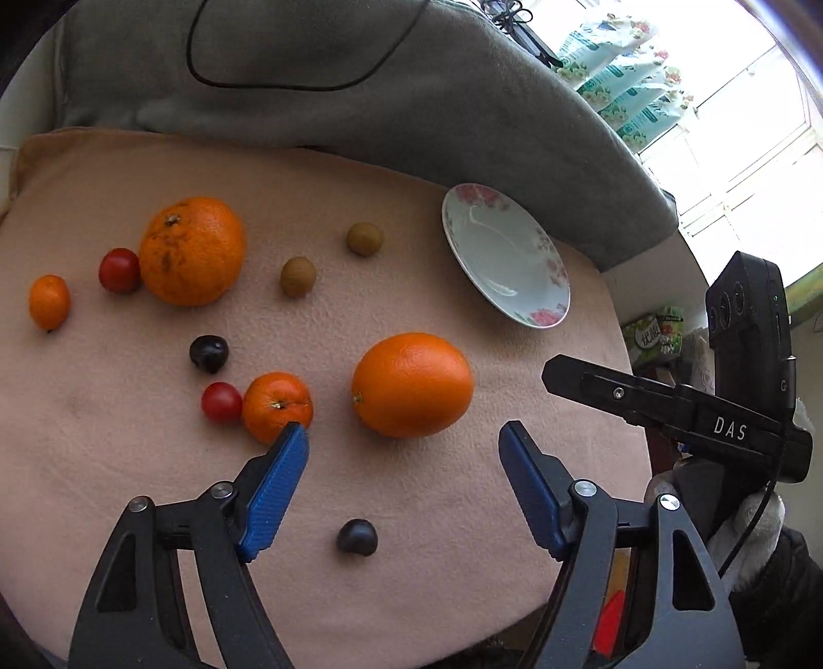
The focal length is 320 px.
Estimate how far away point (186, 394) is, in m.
0.151
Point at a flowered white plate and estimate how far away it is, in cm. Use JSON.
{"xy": [498, 245], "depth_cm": 33.1}
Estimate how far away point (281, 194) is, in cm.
23.0
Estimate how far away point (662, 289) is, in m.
0.556
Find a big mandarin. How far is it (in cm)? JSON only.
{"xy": [412, 384], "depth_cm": 16.5}
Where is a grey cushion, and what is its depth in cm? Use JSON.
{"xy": [461, 105], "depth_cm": 20.5}
